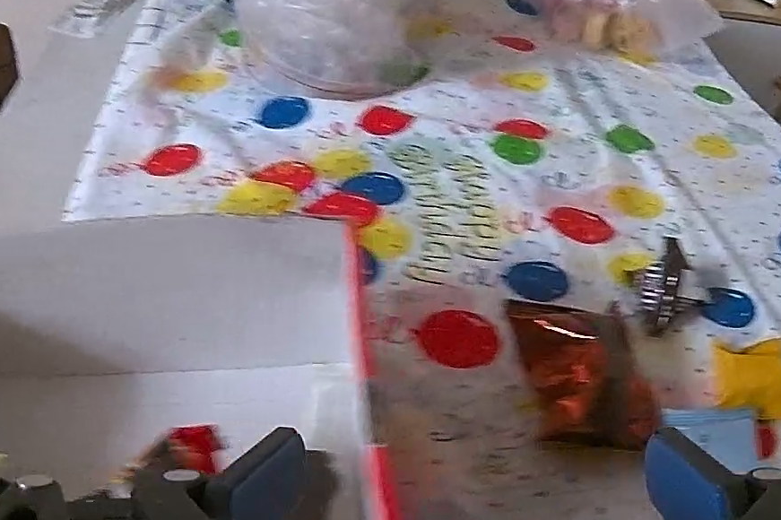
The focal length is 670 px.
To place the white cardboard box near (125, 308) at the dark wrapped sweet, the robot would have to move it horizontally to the right in the image.
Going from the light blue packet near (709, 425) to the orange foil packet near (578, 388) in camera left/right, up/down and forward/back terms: 7.8 centimeters to the left, 2.6 centimeters up and 1.5 centimeters back.
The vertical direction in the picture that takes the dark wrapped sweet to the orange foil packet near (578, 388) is down.
